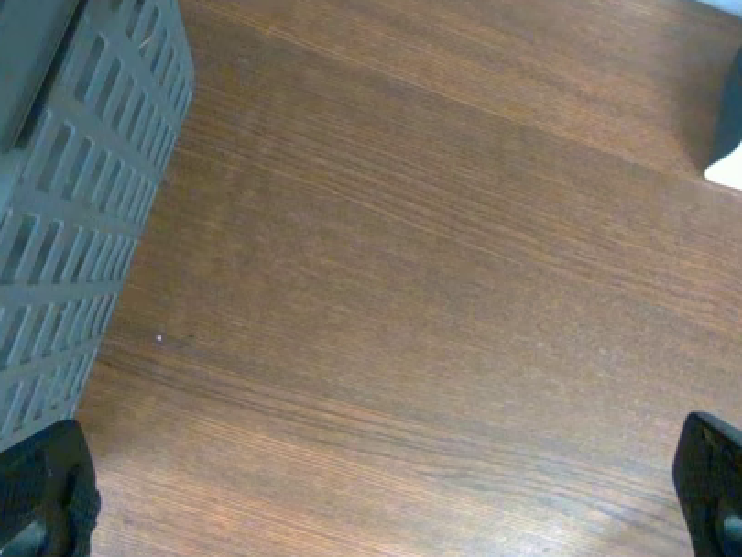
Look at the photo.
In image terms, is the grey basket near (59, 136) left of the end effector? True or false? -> true
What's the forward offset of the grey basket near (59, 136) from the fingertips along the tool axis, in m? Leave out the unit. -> 0.136
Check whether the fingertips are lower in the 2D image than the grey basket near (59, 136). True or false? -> true
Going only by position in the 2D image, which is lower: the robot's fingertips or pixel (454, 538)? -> pixel (454, 538)
